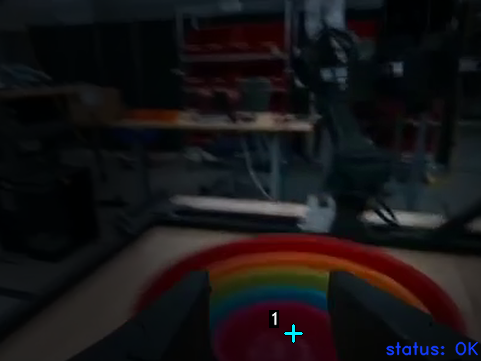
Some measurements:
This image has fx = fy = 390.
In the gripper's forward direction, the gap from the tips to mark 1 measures 21.4cm.
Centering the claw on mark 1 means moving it 3.8cm to the right and 16.9cm down.
